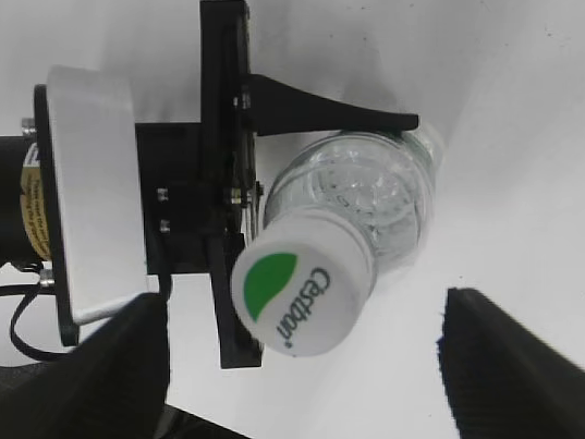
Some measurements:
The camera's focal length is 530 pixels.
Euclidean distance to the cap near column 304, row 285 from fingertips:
1 cm
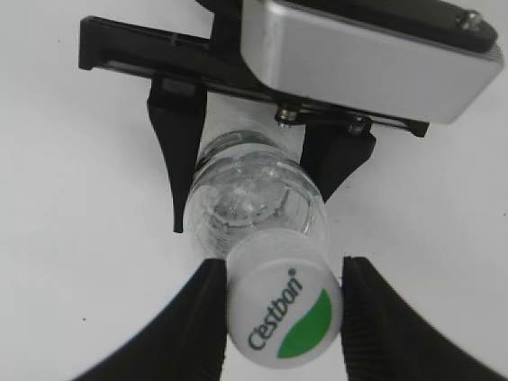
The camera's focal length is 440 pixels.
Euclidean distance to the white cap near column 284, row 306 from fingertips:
1 cm
